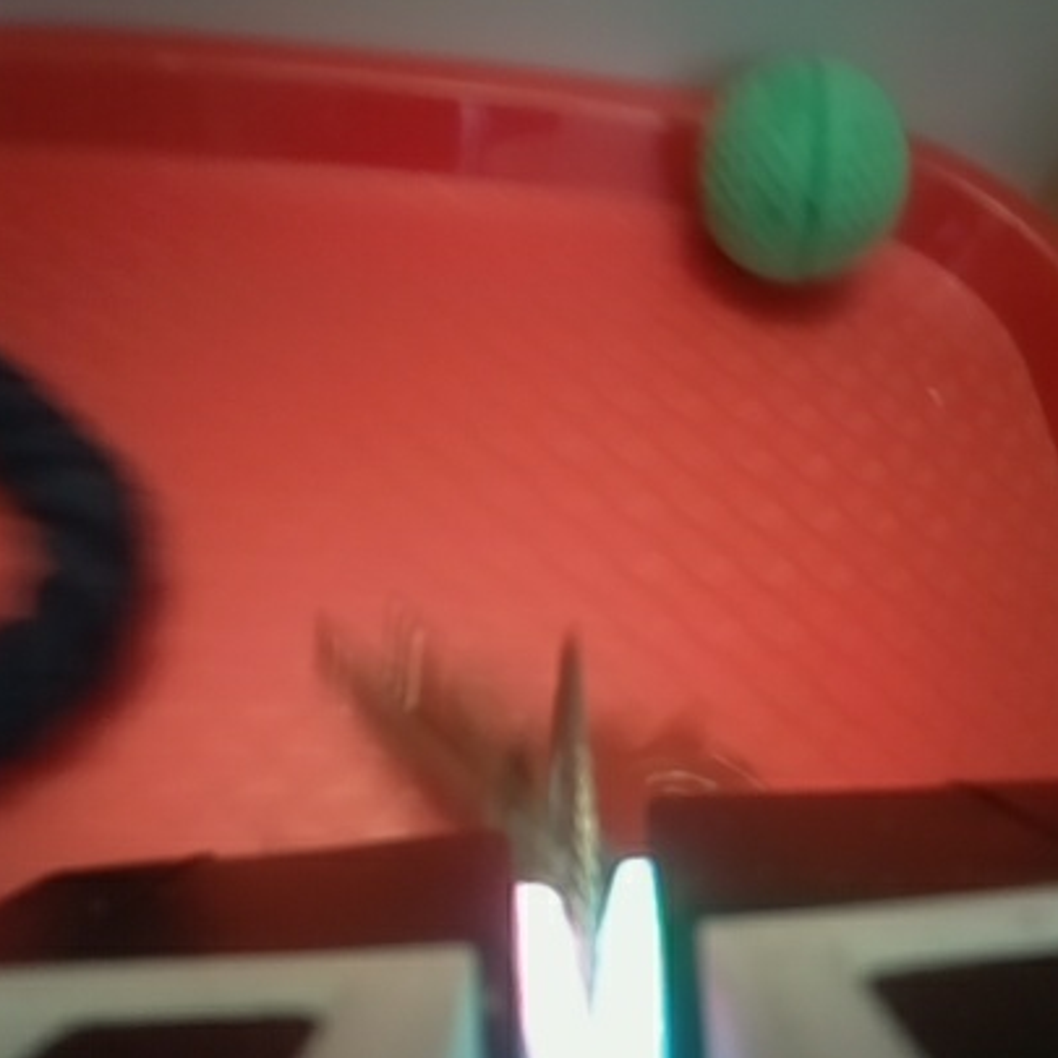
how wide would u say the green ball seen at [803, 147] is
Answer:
4.0 cm or so.
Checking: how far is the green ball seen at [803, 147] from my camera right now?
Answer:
The camera is 15.7 cm from the green ball seen at [803, 147].
